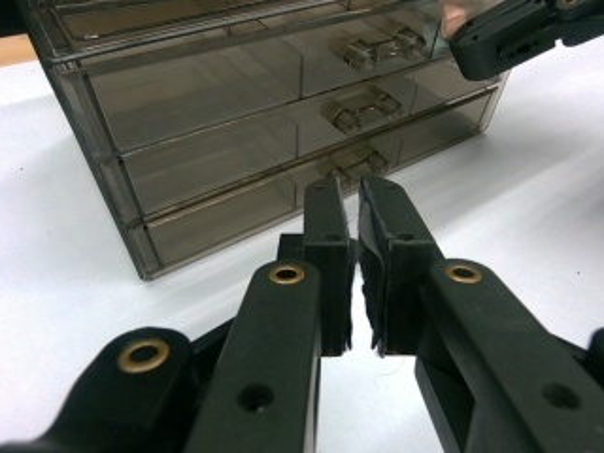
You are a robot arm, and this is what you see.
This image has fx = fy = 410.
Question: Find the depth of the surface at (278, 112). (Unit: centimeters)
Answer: Roughly 16.9 cm.

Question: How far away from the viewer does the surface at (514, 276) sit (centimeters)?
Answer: Roughly 19.9 cm.

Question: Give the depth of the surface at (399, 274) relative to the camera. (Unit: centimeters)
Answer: Roughly 8.2 cm.

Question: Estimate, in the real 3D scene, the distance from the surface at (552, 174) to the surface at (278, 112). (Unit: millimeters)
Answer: Roughly 190 mm.

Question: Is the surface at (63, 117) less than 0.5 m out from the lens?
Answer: Yes.

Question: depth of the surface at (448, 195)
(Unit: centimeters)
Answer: Roughly 23.6 cm.

